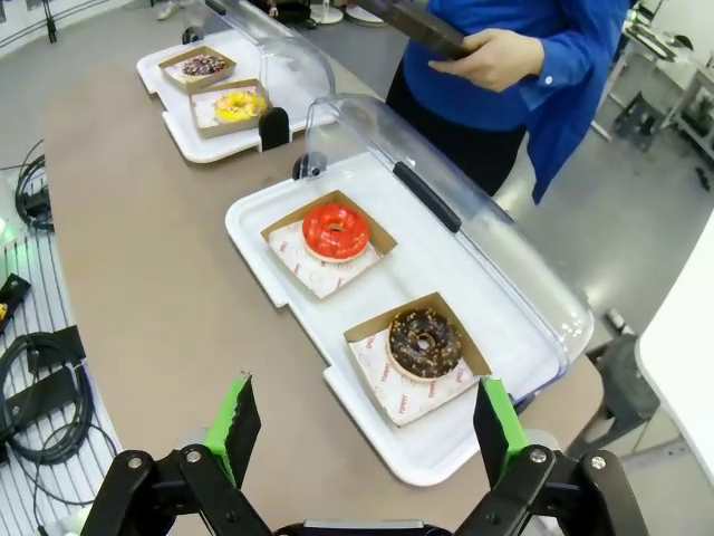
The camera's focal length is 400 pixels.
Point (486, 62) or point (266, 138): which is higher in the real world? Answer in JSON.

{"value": "point (486, 62)"}

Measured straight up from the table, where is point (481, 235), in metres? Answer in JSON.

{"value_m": 0.195}

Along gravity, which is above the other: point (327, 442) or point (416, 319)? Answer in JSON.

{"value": "point (416, 319)"}

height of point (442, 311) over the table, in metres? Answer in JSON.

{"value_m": 0.032}

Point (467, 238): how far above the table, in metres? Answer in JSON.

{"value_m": 0.194}

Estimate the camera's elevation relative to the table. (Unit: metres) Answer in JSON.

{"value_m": 0.464}

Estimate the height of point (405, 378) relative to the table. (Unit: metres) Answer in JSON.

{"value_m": 0.016}

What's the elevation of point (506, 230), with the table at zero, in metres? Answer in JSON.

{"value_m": 0.187}

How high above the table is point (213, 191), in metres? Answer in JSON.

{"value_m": 0.000}

